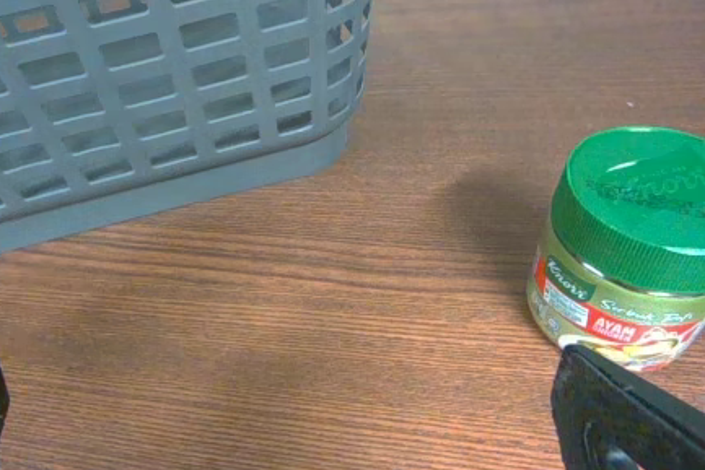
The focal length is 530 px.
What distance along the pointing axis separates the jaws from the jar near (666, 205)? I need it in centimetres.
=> 9.1 cm
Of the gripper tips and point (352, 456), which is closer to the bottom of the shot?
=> Point (352, 456)
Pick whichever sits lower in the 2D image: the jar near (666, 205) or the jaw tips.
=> The jaw tips
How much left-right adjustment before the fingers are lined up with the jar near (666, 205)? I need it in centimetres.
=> Right by 13.3 cm
